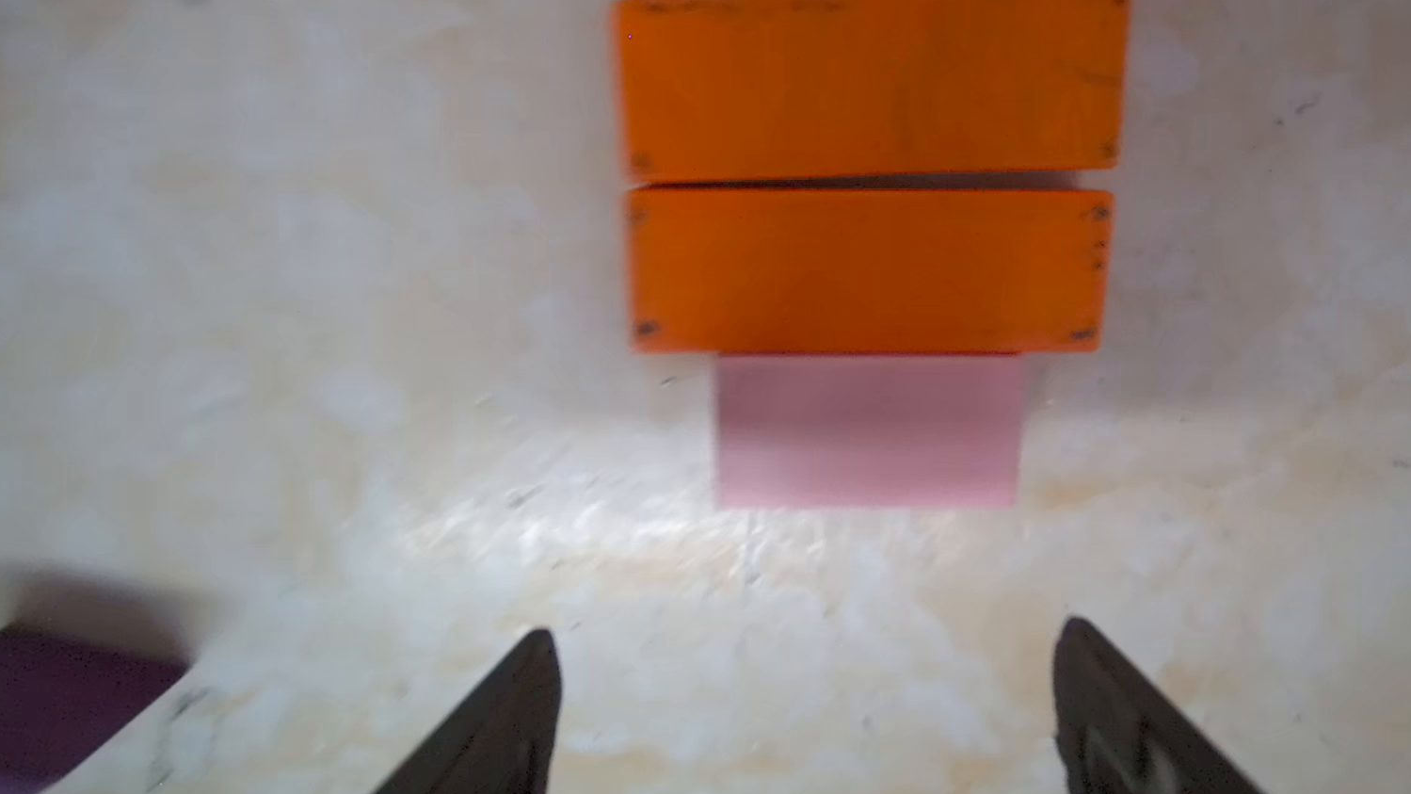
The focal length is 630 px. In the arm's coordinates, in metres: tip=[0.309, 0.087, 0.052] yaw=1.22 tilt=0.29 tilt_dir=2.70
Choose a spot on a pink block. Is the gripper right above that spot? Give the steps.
Pink block: pixel (871, 431)
Spot straight below the gripper: (786, 521)
Offset right in the picture ≈ 0.017 m
Offset up in the picture ≈ 0.023 m
Picture right, in the arm's axes = (cos(yaw), sin(yaw)) = (cos(1.22), sin(1.22)) = (0.344, 0.939)
Picture up, in the arm's axes = (-sin(yaw), cos(yaw)) = (-0.939, 0.344)
Move = offset right × picture right + offset up × picture up = 0.017 × (0.344, 0.939) + 0.023 × (-0.939, 0.344) = (-0.016, 0.024) m
Goal = tip + move = (0.309, 0.087) + (-0.016, 0.024) = (0.293, 0.111) m
Distance to move = √((-0.016)² + 0.024²) = 0.029 m
Lined up (within 0.02 m)? 0.029 ≥ 0.02, so no
